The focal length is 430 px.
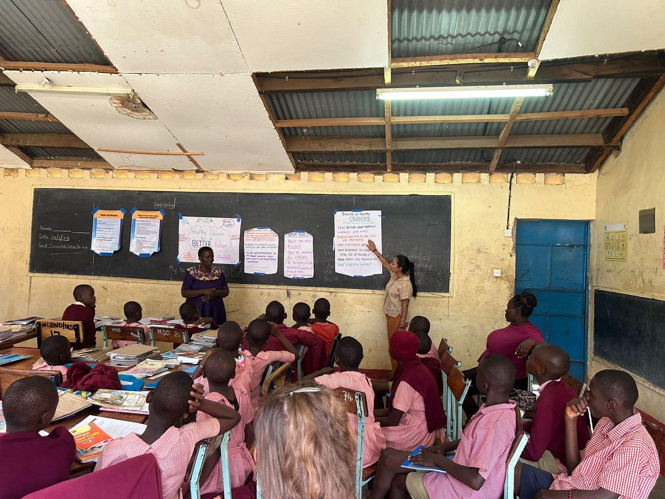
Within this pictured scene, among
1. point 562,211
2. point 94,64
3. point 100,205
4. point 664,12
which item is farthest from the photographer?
point 100,205

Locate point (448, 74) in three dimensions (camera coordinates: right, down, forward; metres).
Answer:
(0.93, -1.41, 3.43)

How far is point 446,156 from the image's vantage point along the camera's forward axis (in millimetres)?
4656

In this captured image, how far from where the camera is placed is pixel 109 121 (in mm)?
4238

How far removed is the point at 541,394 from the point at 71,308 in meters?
3.44

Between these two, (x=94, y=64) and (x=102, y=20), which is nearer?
(x=102, y=20)

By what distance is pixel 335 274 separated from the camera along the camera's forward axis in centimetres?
494

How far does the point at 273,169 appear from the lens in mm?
4926

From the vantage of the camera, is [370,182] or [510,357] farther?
[370,182]

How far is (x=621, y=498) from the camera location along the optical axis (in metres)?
1.50

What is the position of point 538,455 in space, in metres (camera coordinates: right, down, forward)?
(0.90, 0.90, 1.86)

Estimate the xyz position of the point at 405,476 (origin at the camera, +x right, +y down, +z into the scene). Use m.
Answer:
(0.35, 1.09, 2.04)

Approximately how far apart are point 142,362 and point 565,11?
11.2 ft

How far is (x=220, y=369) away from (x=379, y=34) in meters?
2.35

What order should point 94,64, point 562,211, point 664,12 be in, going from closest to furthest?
point 664,12, point 94,64, point 562,211

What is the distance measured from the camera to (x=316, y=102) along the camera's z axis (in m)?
3.95

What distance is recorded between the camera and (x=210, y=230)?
5.20 meters

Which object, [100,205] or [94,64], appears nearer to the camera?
[94,64]

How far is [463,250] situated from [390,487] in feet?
10.3

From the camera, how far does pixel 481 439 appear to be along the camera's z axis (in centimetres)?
171

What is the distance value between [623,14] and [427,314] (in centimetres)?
312

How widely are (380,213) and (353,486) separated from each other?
13.4ft

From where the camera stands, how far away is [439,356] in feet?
10.5
